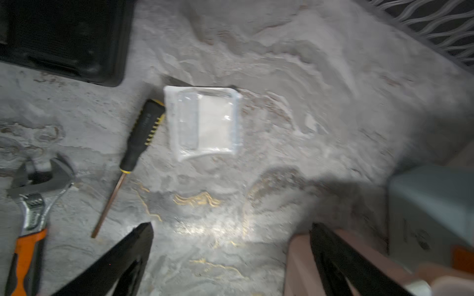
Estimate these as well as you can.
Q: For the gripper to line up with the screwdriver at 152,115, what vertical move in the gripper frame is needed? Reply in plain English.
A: Seen from the wrist camera, the screwdriver at 152,115 sits off the gripper axis vertically, at 0.022 m up.
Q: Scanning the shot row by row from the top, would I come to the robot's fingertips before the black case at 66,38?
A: No.
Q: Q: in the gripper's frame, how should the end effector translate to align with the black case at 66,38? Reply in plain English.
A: To center the black case at 66,38 on the tool axis, the gripper moves 0.154 m left and 0.098 m up.
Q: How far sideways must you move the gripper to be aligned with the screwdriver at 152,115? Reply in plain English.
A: Taken left-right from the claw, the screwdriver at 152,115 is located 0.099 m left.
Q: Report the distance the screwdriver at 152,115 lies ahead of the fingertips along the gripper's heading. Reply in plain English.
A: To be level with the screwdriver at 152,115, the gripper must still advance 0.131 m.
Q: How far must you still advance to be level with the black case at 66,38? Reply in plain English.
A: In the gripper's forward direction, the gap from the tips to the black case at 66,38 measures 0.114 m.
